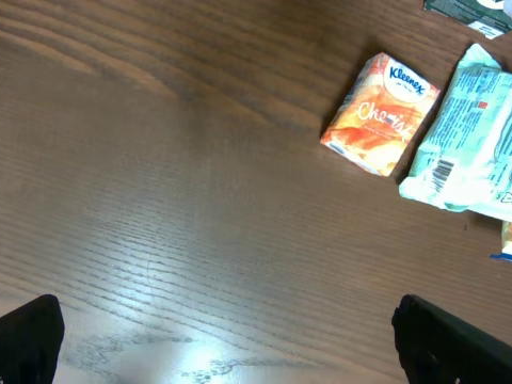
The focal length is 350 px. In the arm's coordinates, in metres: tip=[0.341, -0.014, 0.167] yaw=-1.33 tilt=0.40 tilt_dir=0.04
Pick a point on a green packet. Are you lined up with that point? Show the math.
Green packet: pixel (496, 108)
Where the gripper would land: (205, 220)
Gap right in the picture ≈ 0.202 m
Gap up in the picture ≈ 0.084 m
Picture right, in the arm's axes = (cos(yaw), sin(yaw)) = (cos(-1.33), sin(-1.33)) = (0.238, -0.971)
Picture up, in the arm's axes = (-sin(yaw), cos(yaw)) = (0.971, 0.238)
Move = gap right × picture right + gap up × picture up = 0.202 × (0.238, -0.971) + 0.084 × (0.971, 0.238) = (0.130, -0.176) m
Target = tip + move = (0.341, -0.014) + (0.130, -0.176) = (0.471, -0.190) m
Distance to move = √(0.130² + (-0.176)²) = 0.219 m
Lined up (within 0.02 m)? 0.219 ≥ 0.02, so no
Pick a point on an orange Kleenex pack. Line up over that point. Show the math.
Orange Kleenex pack: pixel (392, 96)
Where the gripper would land: (205, 220)
Gap right in the picture ≈ 0.128 m
Gap up in the picture ≈ 0.091 m
Picture right, in the arm's axes = (cos(yaw), sin(yaw)) = (cos(-1.33), sin(-1.33)) = (0.238, -0.971)
Picture up, in the arm's axes = (-sin(yaw), cos(yaw)) = (0.971, 0.238)
Move = gap right × picture right + gap up × picture up = 0.128 × (0.238, -0.971) + 0.091 × (0.971, 0.238) = (0.119, -0.103) m
Target = tip + move = (0.341, -0.014) + (0.119, -0.103) = (0.460, -0.117) m
Distance to move = √(0.119² + (-0.103)²) = 0.157 m
Lined up already (within 0.02 m)? 0.157 ≥ 0.02, so no
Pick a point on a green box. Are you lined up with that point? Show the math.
Green box: pixel (492, 16)
Where the gripper would land: (205, 220)
Gap right in the picture ≈ 0.207 m
Gap up in the picture ≈ 0.152 m
Picture right, in the arm's axes = (cos(yaw), sin(yaw)) = (cos(-1.33), sin(-1.33)) = (0.238, -0.971)
Picture up, in the arm's axes = (-sin(yaw), cos(yaw)) = (0.971, 0.238)
Move = gap right × picture right + gap up × picture up = 0.207 × (0.238, -0.971) + 0.152 × (0.971, 0.238) = (0.197, -0.165) m
Target = tip + move = (0.341, -0.014) + (0.197, -0.165) = (0.538, -0.179) m
Distance to move = √(0.197² + (-0.165)²) = 0.257 m
Lined up (within 0.02 m)? 0.257 ≥ 0.02, so no
